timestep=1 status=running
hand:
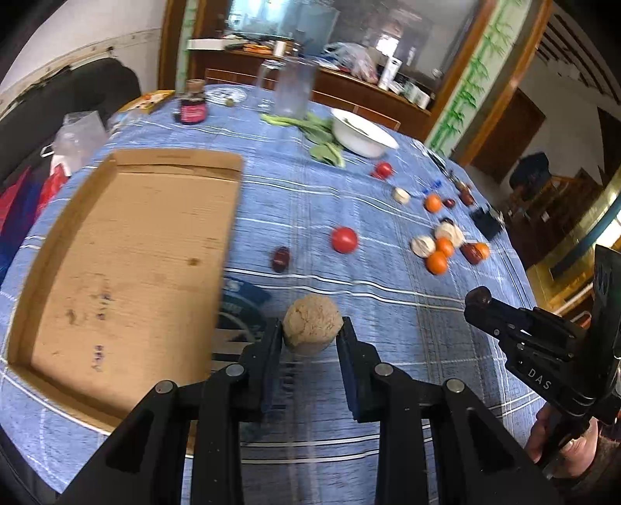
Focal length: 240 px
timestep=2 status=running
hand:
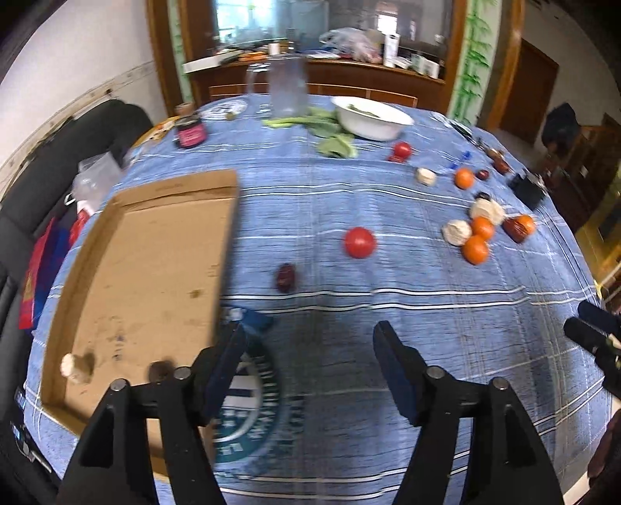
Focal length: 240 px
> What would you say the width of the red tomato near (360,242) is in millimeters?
33 millimetres.
